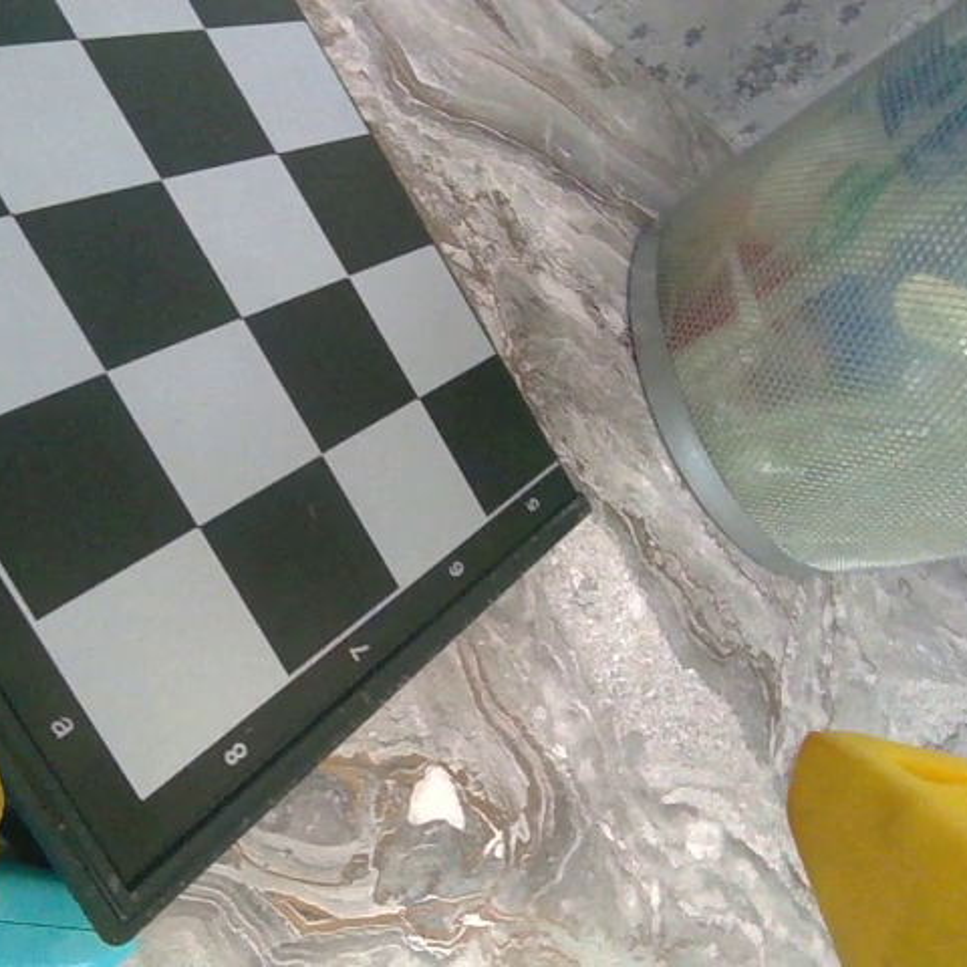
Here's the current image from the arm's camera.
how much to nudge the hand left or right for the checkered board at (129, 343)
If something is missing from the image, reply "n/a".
5.9 centimetres left
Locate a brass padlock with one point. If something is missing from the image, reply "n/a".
n/a
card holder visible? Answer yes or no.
No
